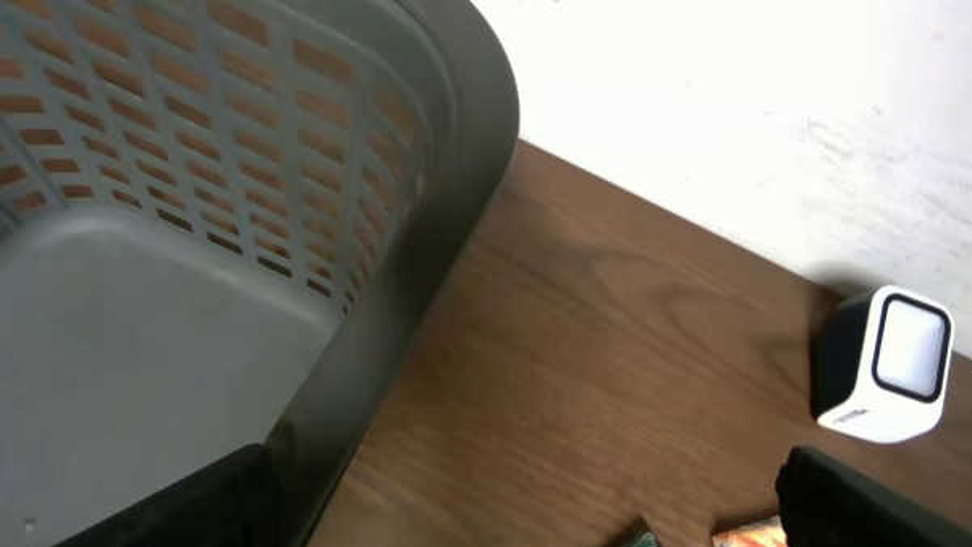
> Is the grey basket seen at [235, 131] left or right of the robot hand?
Left.
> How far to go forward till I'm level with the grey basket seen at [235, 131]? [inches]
7 in.
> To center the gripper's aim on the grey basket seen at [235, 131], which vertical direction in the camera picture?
Up.
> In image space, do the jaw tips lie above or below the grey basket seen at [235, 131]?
Below.
